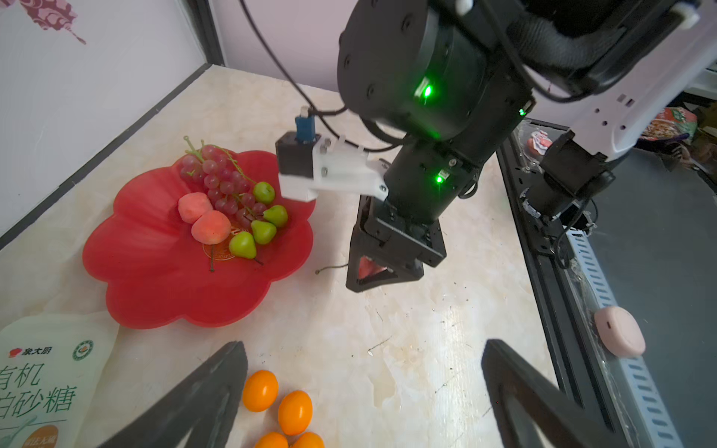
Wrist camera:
In camera coordinates, point (300, 247) has a depth of 31.8 centimetres.
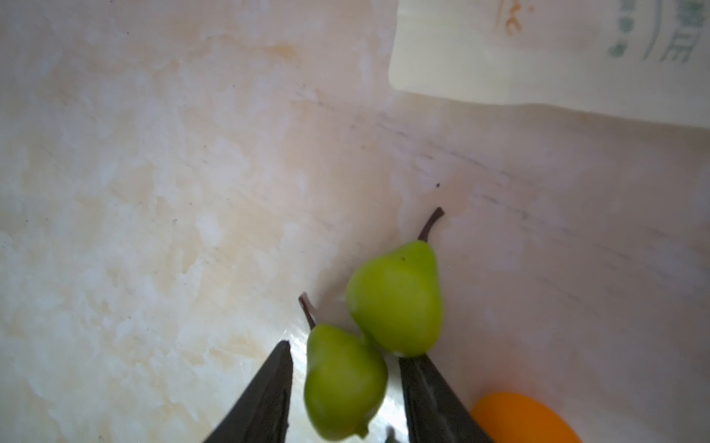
In camera coordinates, point (134, 401) has a depth of 13.7 centimetres.
